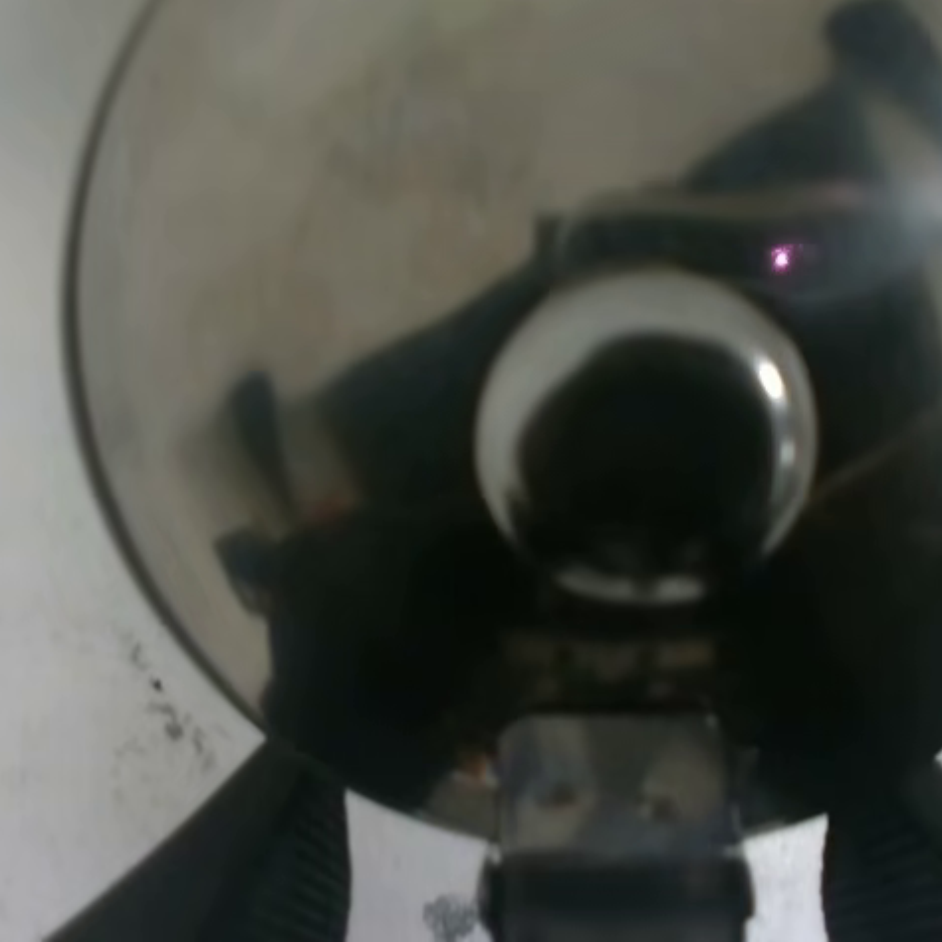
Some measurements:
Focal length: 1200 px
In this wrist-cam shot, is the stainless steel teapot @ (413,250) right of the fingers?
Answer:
No.
